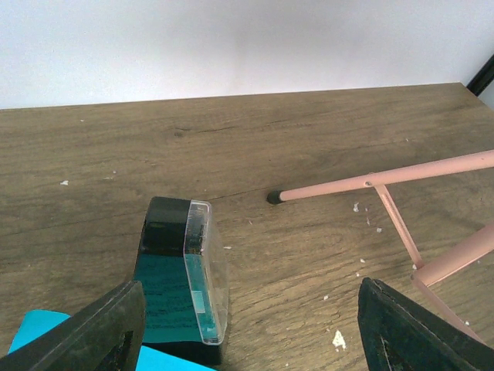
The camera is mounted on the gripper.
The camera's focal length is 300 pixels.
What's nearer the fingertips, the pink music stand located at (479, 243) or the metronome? It's the metronome that's closer.
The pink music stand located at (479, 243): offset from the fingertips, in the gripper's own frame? Move the gripper 21.3 cm to the right, 9.2 cm down and 15.9 cm forward.
